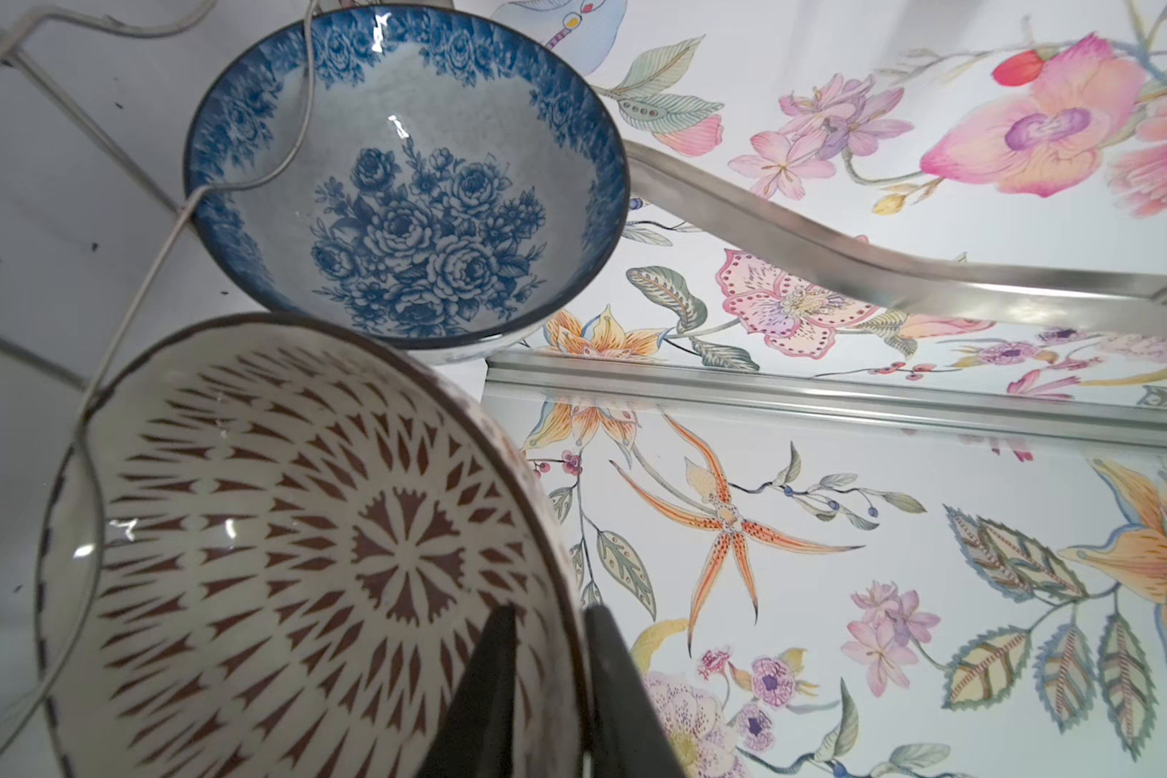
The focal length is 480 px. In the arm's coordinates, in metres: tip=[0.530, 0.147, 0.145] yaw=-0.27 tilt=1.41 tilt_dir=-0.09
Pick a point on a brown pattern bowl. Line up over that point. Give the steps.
Brown pattern bowl: at (290, 558)
Where the gripper would land: (131, 574)
Gap right in the picture ≈ 0.019 m
Gap up in the picture ≈ -0.007 m (as if seen from straight overhead; perspective puts the point's pixel above the landing spot)
Picture right, in the arm's axes = (cos(yaw), sin(yaw)) = (cos(-0.27), sin(-0.27)) = (0.964, -0.267)
Picture up, in the arm's axes = (-sin(yaw), cos(yaw)) = (0.267, 0.964)
Move = gap right * picture right + gap up * picture up = 0.019 * (0.964, -0.267) + (-0.007) * (0.267, 0.964) = (0.016, -0.012) m
Target = tip + move = (0.530, 0.147) + (0.016, -0.012) = (0.546, 0.135) m
Distance to move = sqrt(0.016^2 + (-0.012)^2) = 0.02000 m
Lined up before the move (within 0.02 m)? 0.02000 >= 0.02, so no
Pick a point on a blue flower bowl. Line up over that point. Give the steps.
Blue flower bowl: at (411, 175)
Where the gripper would land: (131, 574)
Gap right in the picture ≈ 0.105 m
Gap up in the picture ≈ 0.084 m
Picture right, in the arm's axes = (cos(yaw), sin(yaw)) = (cos(-0.27), sin(-0.27)) = (0.964, -0.267)
Picture up, in the arm's axes = (-sin(yaw), cos(yaw)) = (0.267, 0.964)
Move = gap right * picture right + gap up * picture up = 0.105 * (0.964, -0.267) + 0.084 * (0.267, 0.964) = (0.124, 0.053) m
Target = tip + move = (0.530, 0.147) + (0.124, 0.053) = (0.654, 0.200) m
Distance to move = sqrt(0.124^2 + 0.053^2) = 0.135 m
Lined up before the move (within 0.02 m)? 0.135 >= 0.02, so no
